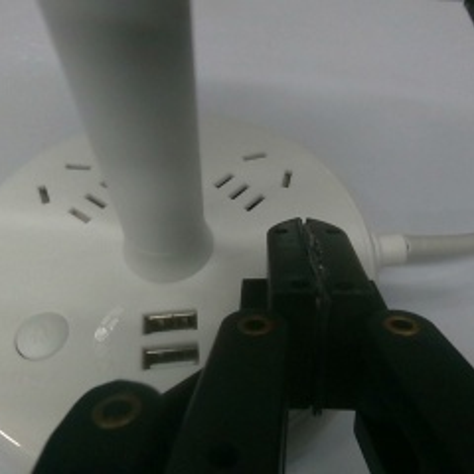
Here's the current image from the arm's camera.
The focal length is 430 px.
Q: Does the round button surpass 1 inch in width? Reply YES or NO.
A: NO
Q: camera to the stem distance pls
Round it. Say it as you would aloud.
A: three inches
